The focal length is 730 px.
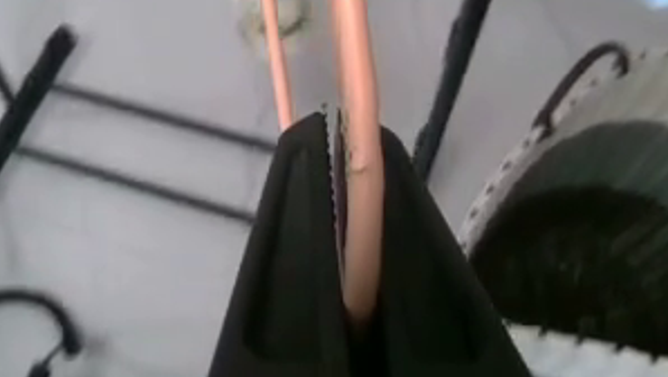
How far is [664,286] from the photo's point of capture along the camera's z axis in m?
1.16

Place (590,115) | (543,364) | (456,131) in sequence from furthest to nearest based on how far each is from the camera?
(456,131), (590,115), (543,364)

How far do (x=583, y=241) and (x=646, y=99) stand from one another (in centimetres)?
32.4

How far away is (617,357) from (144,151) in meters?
0.85

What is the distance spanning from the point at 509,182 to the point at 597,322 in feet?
1.53

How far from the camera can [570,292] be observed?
1.17 metres

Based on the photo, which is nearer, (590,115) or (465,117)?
(590,115)

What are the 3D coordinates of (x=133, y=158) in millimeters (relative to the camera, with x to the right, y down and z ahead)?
(-357, -54, 1261)

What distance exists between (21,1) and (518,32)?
3.292 feet

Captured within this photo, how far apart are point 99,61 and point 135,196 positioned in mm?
305

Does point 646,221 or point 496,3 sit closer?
point 646,221

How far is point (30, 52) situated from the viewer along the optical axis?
135.2 centimetres

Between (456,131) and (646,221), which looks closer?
(646,221)

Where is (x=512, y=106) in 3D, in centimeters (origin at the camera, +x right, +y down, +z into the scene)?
(32.9, -15.4, 137.4)

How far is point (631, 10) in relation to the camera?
149.4cm

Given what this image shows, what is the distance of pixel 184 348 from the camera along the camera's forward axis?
112.3 cm

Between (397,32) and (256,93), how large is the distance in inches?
12.37

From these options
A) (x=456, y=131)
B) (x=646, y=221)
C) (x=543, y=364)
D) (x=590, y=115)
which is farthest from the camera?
(x=456, y=131)

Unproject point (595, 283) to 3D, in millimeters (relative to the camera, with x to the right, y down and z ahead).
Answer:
(409, 149, 1185)

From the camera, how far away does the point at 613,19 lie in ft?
4.87

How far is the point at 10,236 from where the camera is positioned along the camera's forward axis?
1.18 m

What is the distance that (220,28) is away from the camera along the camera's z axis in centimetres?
141.0

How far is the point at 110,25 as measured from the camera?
1394mm
